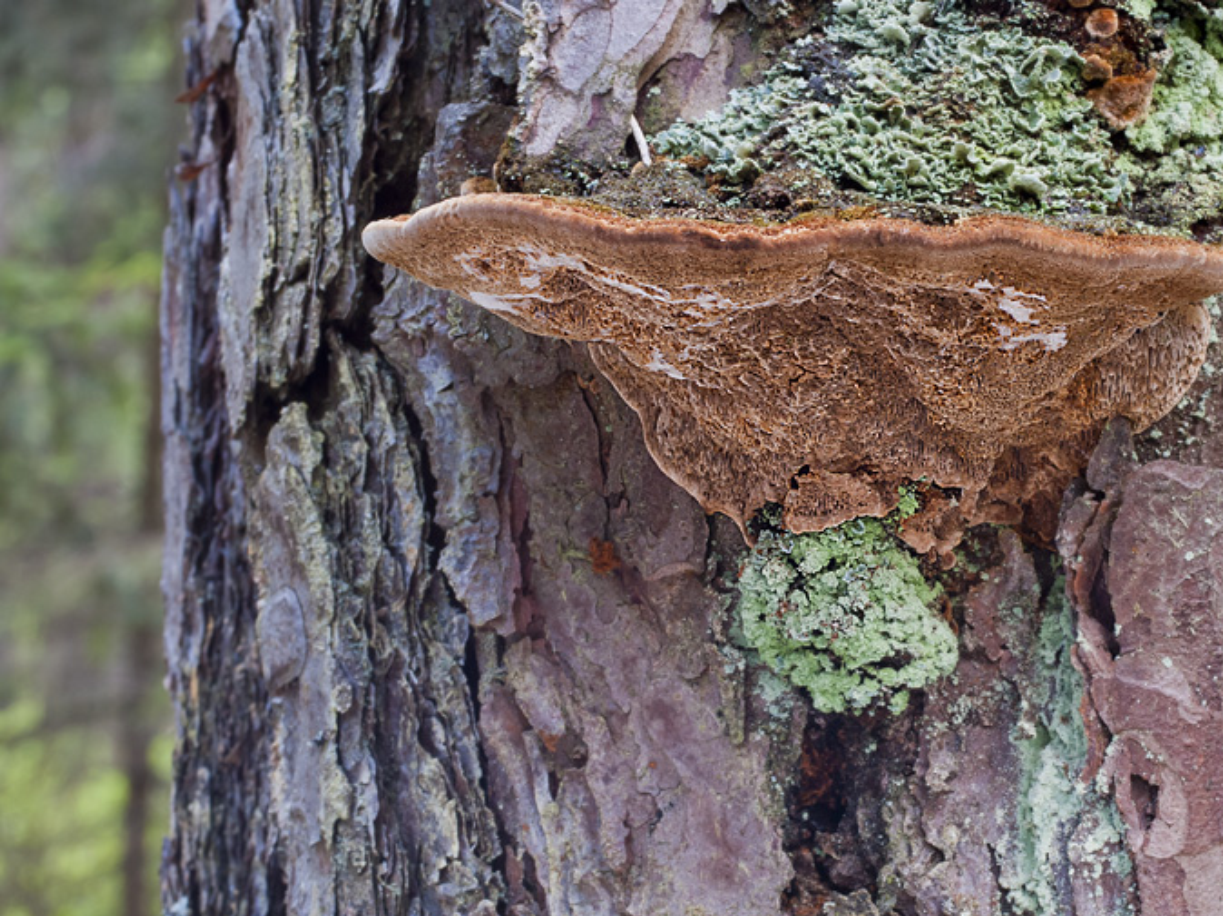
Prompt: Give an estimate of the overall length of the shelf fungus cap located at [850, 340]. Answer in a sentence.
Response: The actual length of the shelf fungus cap located at [850, 340] is close to 113mm.

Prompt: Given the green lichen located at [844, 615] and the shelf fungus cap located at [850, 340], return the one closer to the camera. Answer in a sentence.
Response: Comparing the green lichen located at [844, 615] with the shelf fungus cap located at [850, 340], the nearer to the camera is the shelf fungus cap.

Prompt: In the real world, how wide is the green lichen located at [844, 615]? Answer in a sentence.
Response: The breadth of the green lichen located at [844, 615] is about 29mm.

